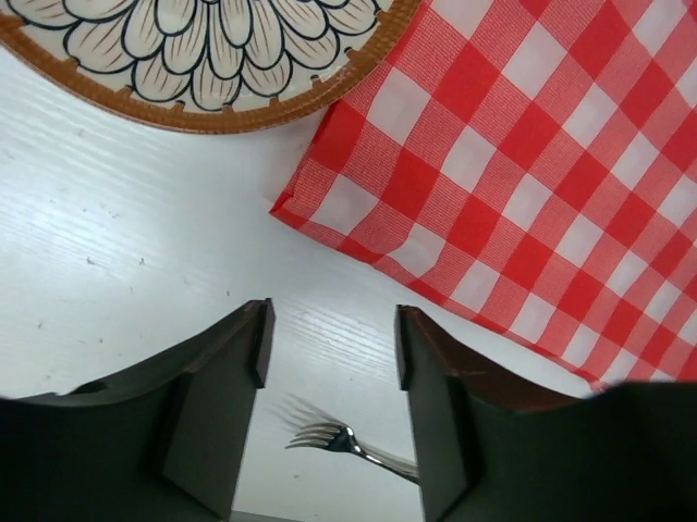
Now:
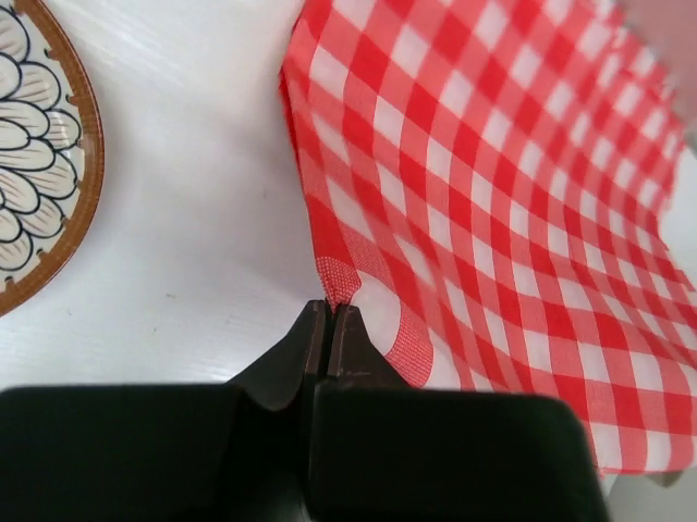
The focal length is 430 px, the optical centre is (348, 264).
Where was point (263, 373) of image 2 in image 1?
on the gripper
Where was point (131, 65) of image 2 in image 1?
out of view
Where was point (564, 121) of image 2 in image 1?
out of view
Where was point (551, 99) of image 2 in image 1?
out of view
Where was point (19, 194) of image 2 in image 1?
out of view
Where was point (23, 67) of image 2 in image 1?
out of view
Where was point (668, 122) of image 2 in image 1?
out of view
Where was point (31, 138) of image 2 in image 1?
out of view
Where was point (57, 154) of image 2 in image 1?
out of view
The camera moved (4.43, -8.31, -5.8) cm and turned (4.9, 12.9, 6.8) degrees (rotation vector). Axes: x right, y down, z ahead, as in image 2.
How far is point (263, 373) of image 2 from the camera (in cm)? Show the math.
Same point in image 1: it moves with the camera, so can't triangulate
Depth by eye ≈ 8.6 cm
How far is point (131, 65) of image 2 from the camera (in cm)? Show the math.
Same point in image 1: out of view, so can't triangulate
Depth by eye ≈ 23.5 cm
